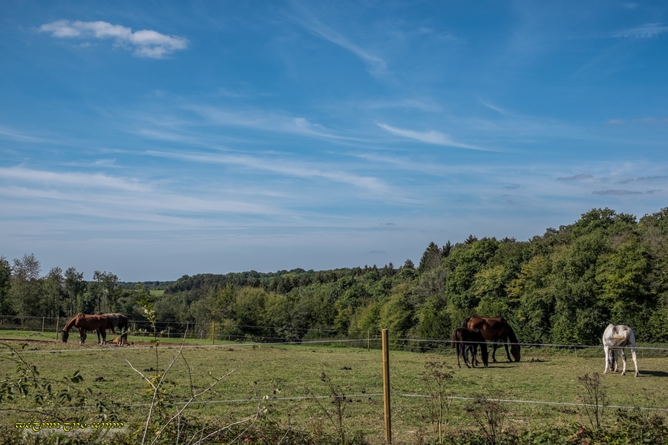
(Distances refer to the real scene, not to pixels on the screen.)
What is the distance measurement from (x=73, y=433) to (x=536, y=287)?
2983 centimetres

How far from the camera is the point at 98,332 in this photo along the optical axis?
21891 mm

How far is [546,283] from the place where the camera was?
30047 mm

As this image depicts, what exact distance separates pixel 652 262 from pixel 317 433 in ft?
86.7

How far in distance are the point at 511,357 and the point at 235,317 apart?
31626 millimetres

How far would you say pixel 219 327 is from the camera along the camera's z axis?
136 feet

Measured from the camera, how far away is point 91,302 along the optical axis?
5062 cm

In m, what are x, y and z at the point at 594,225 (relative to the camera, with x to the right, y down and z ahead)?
(19.46, 0.19, 38.59)

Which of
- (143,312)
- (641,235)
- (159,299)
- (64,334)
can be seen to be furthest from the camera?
(159,299)

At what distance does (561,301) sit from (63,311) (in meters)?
42.2

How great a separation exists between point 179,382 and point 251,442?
647cm

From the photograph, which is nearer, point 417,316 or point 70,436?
point 70,436

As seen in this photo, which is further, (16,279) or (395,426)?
(16,279)

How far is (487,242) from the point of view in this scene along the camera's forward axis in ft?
135

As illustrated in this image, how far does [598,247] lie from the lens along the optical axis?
1097 inches

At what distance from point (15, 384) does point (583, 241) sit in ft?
96.3

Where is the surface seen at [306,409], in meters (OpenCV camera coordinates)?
(-0.40, 2.76, 7.62)

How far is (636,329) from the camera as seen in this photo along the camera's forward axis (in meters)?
24.6

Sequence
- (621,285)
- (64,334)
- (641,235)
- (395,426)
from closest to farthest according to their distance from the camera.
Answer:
1. (395,426)
2. (64,334)
3. (621,285)
4. (641,235)

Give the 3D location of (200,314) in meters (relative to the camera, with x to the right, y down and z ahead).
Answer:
(-13.49, 9.28, 52.25)

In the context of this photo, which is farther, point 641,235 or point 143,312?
point 641,235

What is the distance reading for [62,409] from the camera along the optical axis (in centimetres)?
701

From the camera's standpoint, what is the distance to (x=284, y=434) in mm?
4918
